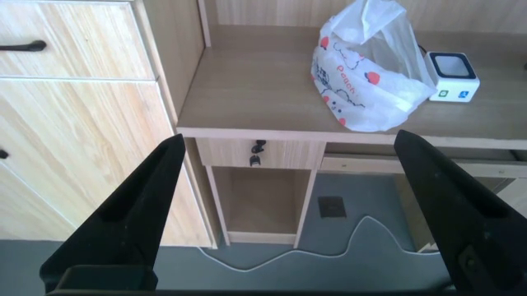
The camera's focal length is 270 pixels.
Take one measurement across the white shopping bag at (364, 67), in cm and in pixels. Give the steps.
True size ≈ 22.5 cm
Edge pixels: (316, 86), (417, 47)
Size in the image = sqrt((417 - 316)^2 + (86 - 47)^2) = 108 px
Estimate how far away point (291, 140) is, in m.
0.556
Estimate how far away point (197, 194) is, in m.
0.708
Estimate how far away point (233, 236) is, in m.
0.968
